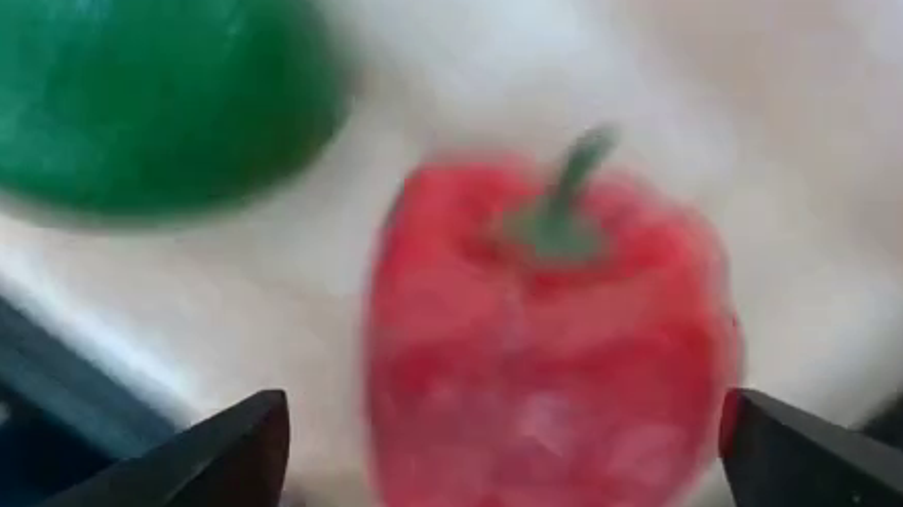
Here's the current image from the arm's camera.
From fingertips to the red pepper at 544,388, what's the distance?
0.8 centimeters
